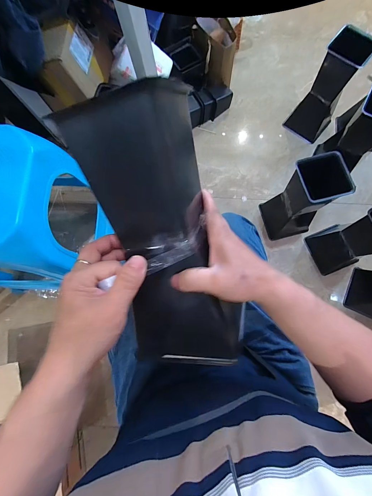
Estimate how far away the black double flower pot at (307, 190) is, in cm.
71.3
